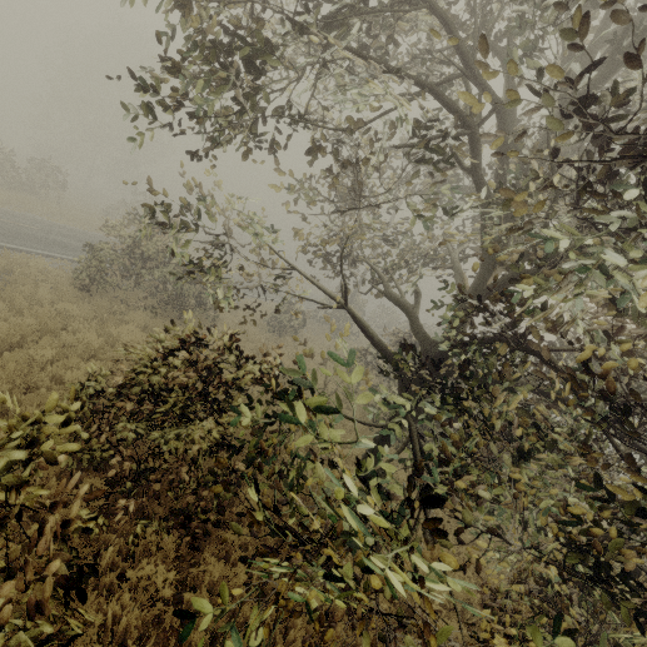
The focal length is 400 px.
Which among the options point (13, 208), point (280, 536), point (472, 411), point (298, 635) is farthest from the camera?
point (13, 208)

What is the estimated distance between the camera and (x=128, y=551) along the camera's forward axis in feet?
16.4

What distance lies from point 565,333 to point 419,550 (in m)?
2.80

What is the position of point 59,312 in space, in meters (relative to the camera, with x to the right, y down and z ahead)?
(-7.42, -0.30, 10.73)

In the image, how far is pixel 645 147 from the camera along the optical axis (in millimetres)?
2579

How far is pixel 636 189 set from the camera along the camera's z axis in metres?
3.36

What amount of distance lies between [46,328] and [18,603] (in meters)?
6.86

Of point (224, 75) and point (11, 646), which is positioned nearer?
point (11, 646)

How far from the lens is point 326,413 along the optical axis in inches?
116

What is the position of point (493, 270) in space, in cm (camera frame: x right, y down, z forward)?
(277, -85, 685)

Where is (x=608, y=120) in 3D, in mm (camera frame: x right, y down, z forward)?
(2218, -1581, 3358)

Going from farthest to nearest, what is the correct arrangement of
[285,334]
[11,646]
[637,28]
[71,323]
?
[285,334]
[71,323]
[637,28]
[11,646]

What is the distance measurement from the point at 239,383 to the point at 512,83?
6429 mm

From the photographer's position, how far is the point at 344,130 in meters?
5.35

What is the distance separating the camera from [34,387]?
7.42 metres

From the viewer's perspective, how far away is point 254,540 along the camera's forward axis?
242 inches

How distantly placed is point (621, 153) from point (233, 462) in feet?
21.9

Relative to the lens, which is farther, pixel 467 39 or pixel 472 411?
pixel 467 39

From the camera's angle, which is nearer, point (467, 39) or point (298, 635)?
point (298, 635)

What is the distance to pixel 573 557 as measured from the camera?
3.65 m
